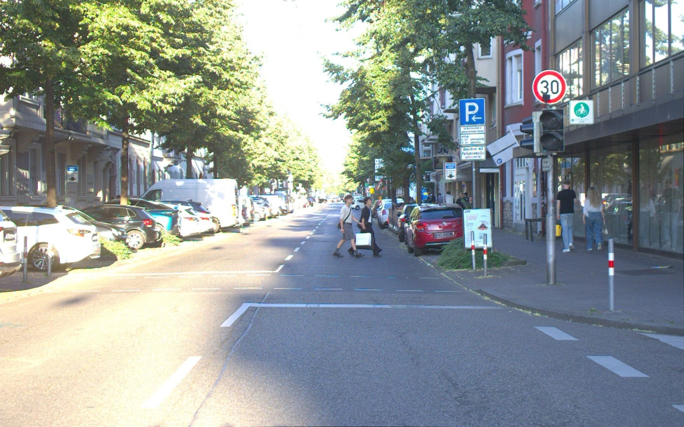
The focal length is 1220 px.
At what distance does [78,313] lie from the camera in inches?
654

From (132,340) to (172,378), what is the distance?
3020 millimetres

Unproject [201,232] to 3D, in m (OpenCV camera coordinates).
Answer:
(-5.34, 0.89, 47.32)

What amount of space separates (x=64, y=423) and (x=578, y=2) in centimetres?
3416

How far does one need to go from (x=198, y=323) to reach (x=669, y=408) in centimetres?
736

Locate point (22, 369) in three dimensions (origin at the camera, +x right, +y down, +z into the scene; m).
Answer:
(-2.83, 1.43, 10.88)

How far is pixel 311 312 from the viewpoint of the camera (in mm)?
16651

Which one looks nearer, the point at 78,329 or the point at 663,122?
the point at 78,329

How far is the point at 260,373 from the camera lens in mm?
10614

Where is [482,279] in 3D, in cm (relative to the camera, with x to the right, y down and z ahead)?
(279, 137, 2387)

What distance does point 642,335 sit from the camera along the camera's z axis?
14137 millimetres

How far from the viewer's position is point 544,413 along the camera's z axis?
8622 mm

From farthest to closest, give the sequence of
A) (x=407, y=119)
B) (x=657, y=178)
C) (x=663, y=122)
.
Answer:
1. (x=407, y=119)
2. (x=657, y=178)
3. (x=663, y=122)

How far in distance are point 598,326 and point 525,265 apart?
11.9 metres

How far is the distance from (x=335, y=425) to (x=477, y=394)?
171 cm

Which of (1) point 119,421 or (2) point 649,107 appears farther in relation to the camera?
(2) point 649,107

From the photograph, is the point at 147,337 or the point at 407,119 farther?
the point at 407,119

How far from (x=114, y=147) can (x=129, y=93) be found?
82.0 ft

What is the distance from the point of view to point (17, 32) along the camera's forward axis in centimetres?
3011

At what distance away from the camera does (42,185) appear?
50.3 metres

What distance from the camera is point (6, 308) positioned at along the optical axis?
17.5 m

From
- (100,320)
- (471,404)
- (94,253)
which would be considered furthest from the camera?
(94,253)

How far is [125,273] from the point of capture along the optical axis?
2652cm
